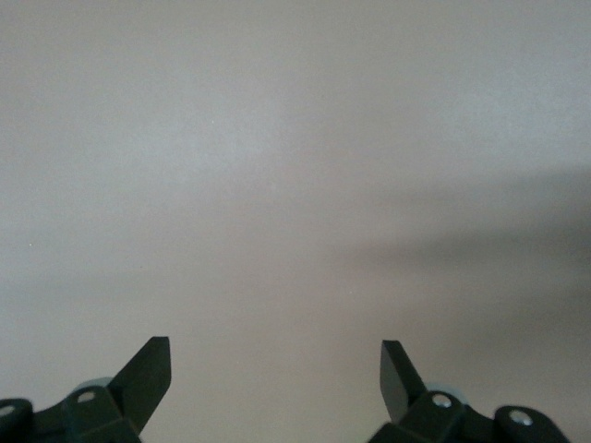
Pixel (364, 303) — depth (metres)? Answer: 0.586 m.
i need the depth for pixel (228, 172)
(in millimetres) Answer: 566 mm.
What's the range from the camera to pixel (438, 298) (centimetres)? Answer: 57.7 cm.
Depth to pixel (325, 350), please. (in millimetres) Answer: 604 mm.
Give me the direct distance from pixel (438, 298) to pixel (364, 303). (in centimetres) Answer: 11.9 cm.
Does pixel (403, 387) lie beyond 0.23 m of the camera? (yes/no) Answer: No.
